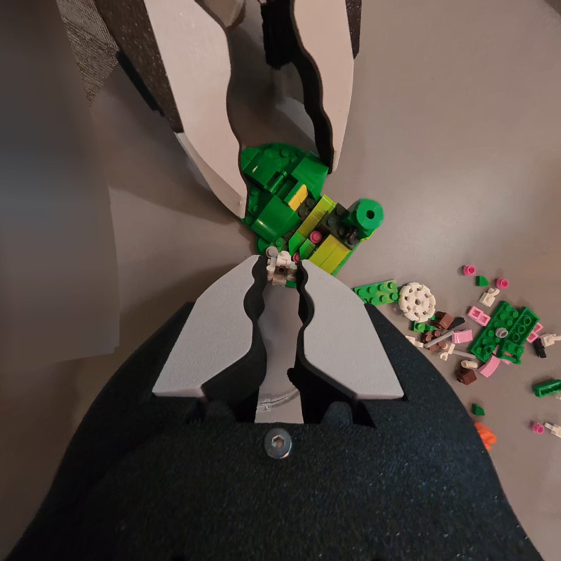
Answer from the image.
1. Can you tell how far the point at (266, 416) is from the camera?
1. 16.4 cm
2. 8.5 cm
1. 16.4 cm
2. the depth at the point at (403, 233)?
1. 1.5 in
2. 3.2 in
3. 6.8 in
3. 6.8 in
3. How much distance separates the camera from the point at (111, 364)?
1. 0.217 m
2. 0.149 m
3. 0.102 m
2. 0.149 m
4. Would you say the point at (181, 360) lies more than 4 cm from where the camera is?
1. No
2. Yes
2. Yes
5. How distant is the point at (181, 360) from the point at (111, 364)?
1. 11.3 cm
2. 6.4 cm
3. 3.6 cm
1. 11.3 cm
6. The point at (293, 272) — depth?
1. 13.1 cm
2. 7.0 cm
1. 13.1 cm
